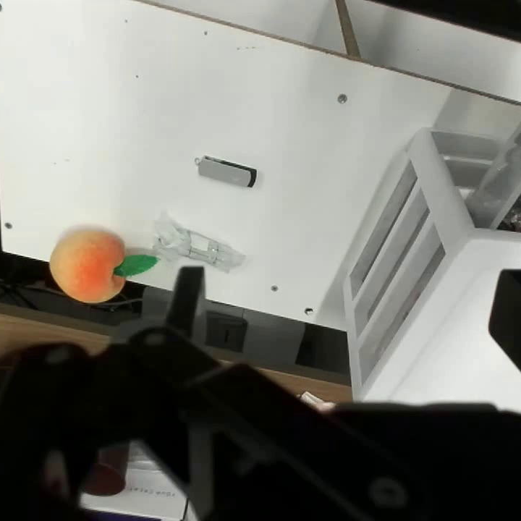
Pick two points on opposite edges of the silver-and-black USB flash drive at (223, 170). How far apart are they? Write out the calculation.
Real span ≈ 6.0 cm
Edge pixels: (195, 163), (256, 180)
Span in pixels = sqrt((256 - 195)^2 + (180 - 163)^2) = 63 px
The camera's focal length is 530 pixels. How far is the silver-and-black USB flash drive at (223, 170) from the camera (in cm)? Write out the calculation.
Depth = focal length * real span / span in pixels = 530 * 6.0 / 63 = 50.5 cm
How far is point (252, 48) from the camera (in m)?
0.441
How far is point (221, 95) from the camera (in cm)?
46.7
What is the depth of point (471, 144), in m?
0.455
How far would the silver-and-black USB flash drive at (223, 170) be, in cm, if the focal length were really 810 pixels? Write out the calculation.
Depth = focal length * real span / span in pixels = 810 * 6.0 / 63 = 77.1 cm
